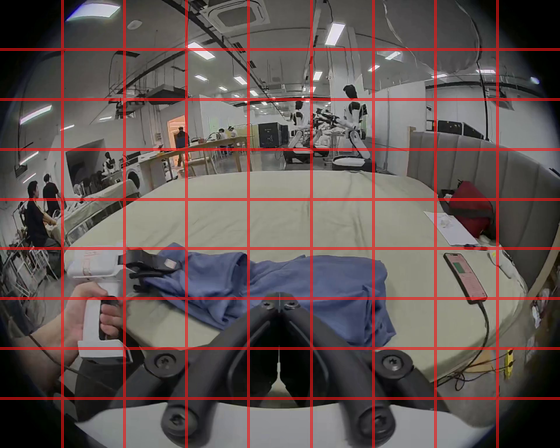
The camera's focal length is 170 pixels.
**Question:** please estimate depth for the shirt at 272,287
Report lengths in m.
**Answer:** 0.253

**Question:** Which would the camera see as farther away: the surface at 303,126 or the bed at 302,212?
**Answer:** surface at 303,126

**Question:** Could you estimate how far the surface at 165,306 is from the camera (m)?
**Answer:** 0.234

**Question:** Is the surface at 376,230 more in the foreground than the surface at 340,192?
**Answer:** yep

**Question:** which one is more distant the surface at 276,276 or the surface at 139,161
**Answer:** surface at 139,161

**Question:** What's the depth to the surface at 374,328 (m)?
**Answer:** 0.166

